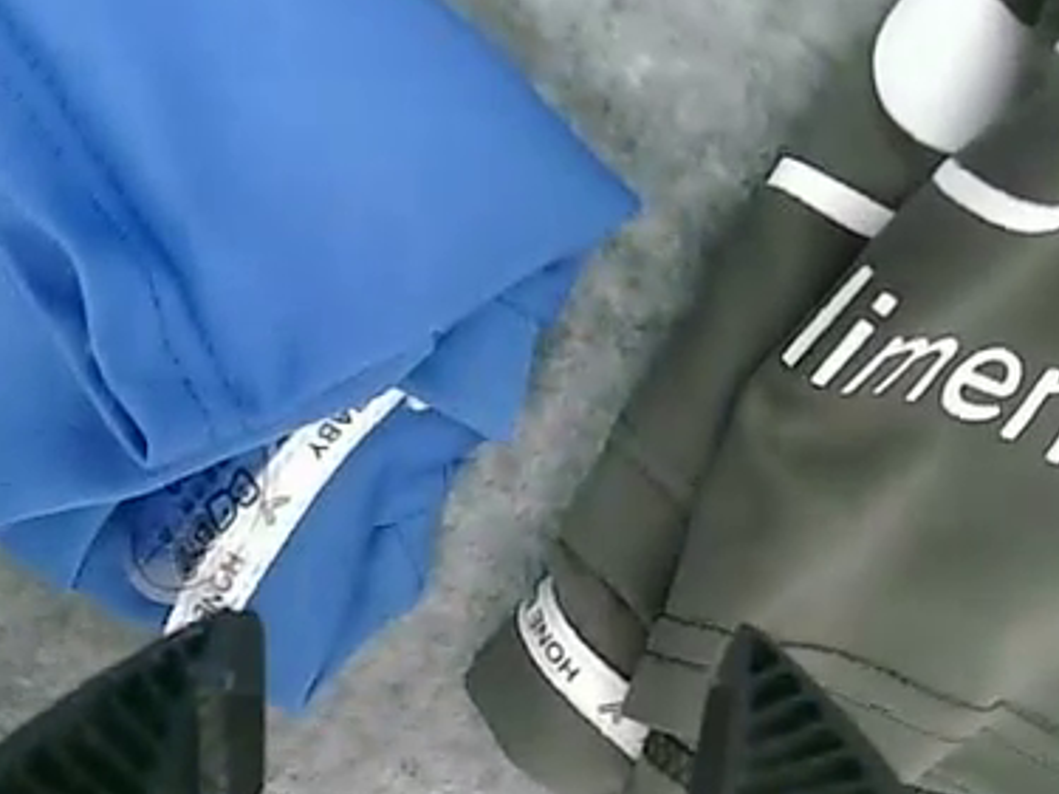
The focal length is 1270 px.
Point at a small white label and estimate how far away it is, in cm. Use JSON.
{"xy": [594, 688], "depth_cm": 21.6}
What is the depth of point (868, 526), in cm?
21.0
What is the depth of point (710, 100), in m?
0.203
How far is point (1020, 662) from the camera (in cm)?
22.3
